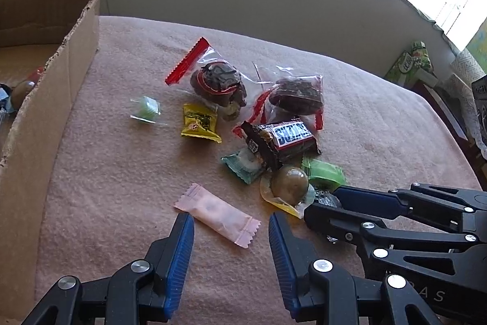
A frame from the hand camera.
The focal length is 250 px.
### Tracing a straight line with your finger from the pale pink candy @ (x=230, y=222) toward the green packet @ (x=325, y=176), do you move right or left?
right

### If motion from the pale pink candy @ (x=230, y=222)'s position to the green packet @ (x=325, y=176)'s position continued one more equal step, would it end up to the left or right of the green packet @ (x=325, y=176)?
right

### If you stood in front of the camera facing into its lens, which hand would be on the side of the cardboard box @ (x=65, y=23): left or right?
right

